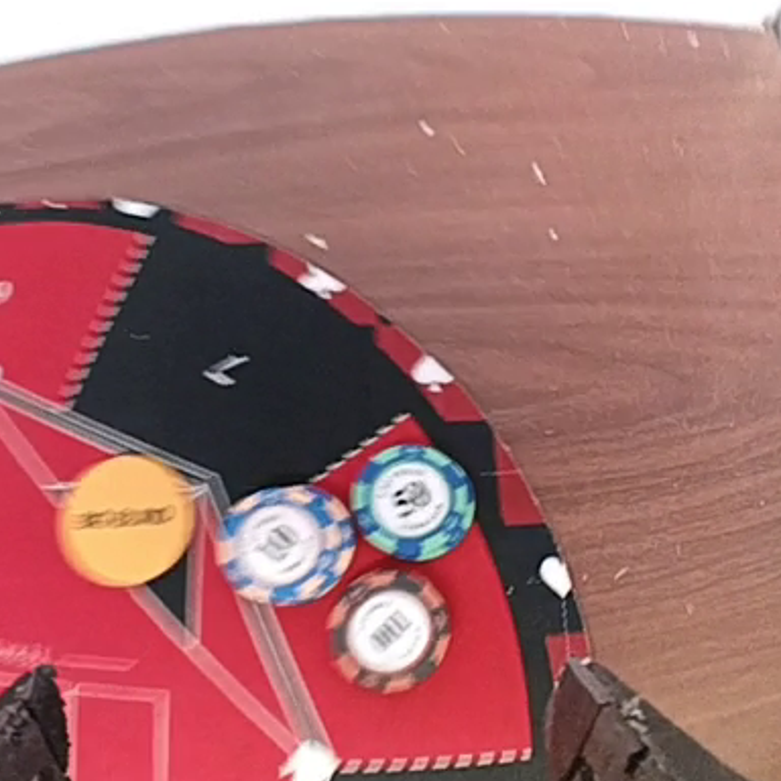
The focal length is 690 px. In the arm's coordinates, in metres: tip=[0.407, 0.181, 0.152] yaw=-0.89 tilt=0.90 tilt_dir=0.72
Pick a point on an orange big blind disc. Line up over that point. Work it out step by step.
Orange big blind disc: at (127, 515)
Spot straight below the gripper: (337, 694)
Offset right in the picture ≈ -0.075 m
Offset up in the picture ≈ 0.063 m
Picture right, in the arm's axes = (cos(yaw), sin(yaw)) = (cos(-0.89), sin(-0.89)) = (0.629, -0.777)
Picture up, in the arm's axes = (-sin(yaw), cos(yaw)) = (0.777, 0.629)
Move = offset right × picture right + offset up × picture up = -0.075 × (0.629, -0.777) + 0.063 × (0.777, 0.629) = (0.002, 0.098) m
New position = tip + move = (0.407, 0.181) + (0.002, 0.098) = (0.409, 0.279) m
Length of the move = √(0.002² + 0.098²) = 0.098 m
Lined up already (within 0.02 m)? 0.098 ≥ 0.02, so no
